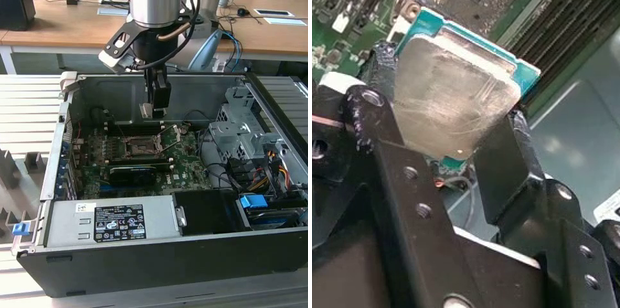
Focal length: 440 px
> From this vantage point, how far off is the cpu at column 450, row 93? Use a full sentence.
Along the camera's viewing axis, the cpu at column 450, row 93 is 143 millimetres out.
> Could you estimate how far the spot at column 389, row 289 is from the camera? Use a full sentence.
Seen from the camera, the spot at column 389, row 289 lies at a depth of 68 millimetres.
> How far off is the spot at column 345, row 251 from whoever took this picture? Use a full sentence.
The spot at column 345, row 251 is at a depth of 71 millimetres.
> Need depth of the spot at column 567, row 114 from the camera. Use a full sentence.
Looking through the camera, the spot at column 567, row 114 is about 290 millimetres away.
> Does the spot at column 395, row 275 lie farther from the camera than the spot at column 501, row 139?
No
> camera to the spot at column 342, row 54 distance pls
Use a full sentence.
The camera depth at the spot at column 342, row 54 is 275 millimetres.
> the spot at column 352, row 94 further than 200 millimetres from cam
No
